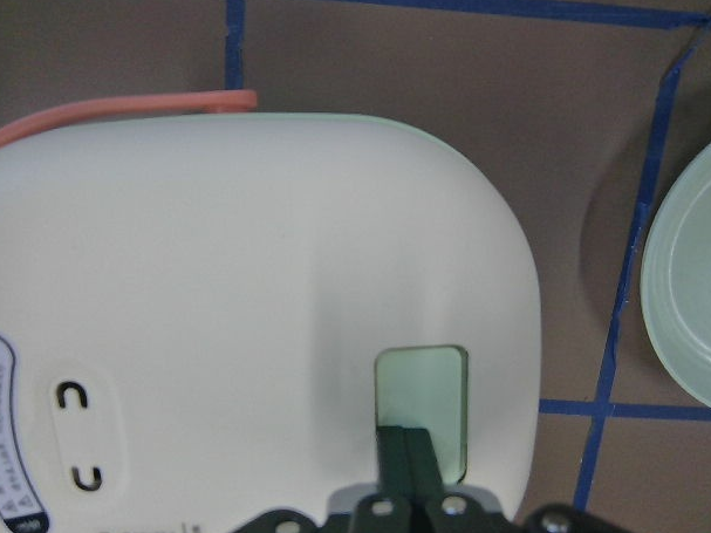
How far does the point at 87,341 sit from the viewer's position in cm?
14.9

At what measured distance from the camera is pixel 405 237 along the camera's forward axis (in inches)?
5.77

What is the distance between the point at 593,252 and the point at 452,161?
0.210 m

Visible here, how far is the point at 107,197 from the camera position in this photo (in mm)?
144

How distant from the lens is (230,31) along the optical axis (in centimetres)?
29.4

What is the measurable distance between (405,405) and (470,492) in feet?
0.097

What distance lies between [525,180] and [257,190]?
0.706 ft

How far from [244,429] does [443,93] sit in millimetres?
222

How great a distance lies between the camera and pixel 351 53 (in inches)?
11.70

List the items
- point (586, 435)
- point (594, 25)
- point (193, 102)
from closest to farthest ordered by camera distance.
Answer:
point (193, 102) < point (594, 25) < point (586, 435)

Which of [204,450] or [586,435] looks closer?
[204,450]

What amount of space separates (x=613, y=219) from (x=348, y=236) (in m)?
0.237

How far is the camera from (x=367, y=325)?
0.491 ft

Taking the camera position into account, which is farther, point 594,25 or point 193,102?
point 594,25

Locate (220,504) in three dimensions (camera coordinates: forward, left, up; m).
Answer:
(0.159, 0.039, -0.069)

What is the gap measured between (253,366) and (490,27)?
9.32 inches

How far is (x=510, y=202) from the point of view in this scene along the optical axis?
0.319 metres

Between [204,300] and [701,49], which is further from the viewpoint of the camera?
[701,49]

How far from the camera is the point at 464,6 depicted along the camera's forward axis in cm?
29.1

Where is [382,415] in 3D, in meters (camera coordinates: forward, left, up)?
(0.156, -0.008, -0.043)

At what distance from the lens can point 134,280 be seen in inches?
5.77

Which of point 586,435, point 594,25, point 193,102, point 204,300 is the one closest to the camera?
point 204,300

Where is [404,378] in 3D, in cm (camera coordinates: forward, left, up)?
(15.3, -1.4, -3.2)
